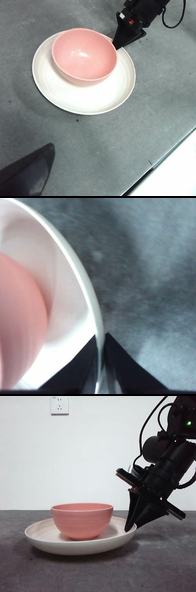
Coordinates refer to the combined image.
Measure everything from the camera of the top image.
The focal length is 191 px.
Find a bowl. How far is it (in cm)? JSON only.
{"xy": [84, 54], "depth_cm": 42.7}
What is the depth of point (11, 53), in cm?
39.5
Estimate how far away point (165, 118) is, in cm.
41.8
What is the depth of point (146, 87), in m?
0.444
